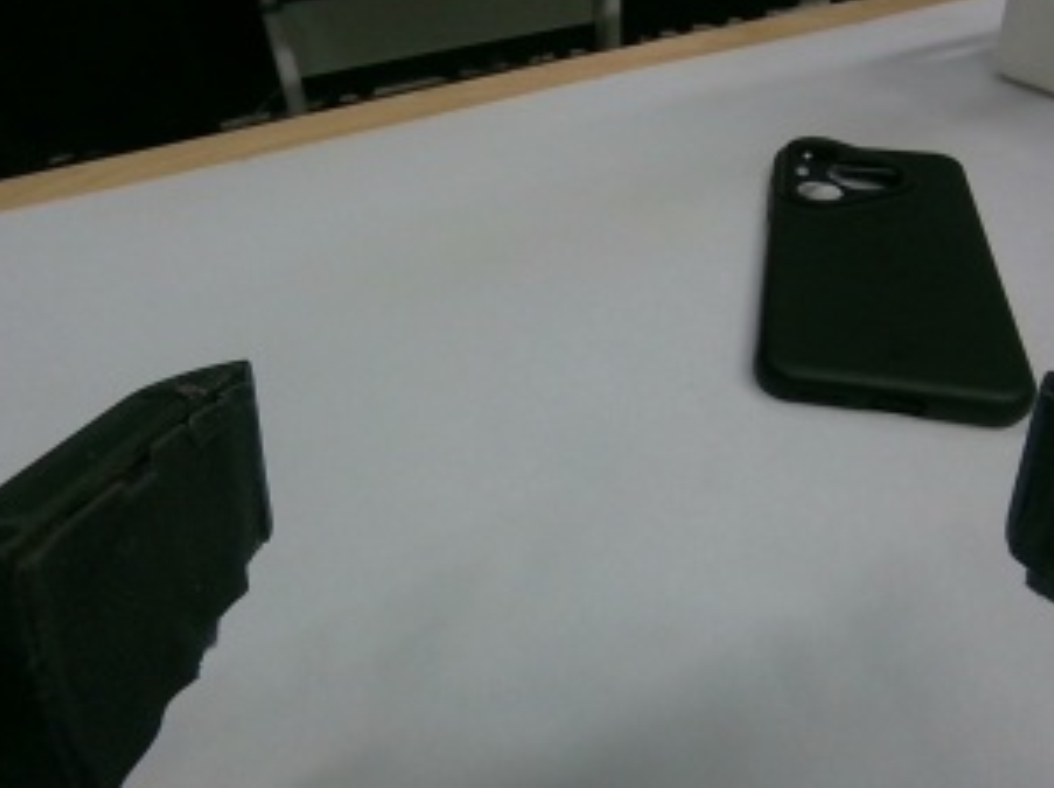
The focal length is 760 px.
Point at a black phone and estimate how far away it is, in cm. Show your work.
Location: (884, 278)
Edge pixels: (763, 264), (1003, 294)
Size in the image = √((1003 − 763)² + (294 − 264)²) = 242 px
Real size ≈ 7.6 cm
Distance from the camera = focal length × real size ÷ size in the image = 760 × 7.6 ÷ 242 = 23.9 cm
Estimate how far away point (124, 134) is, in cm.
160.6
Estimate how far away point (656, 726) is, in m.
0.15
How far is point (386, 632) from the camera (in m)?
0.17
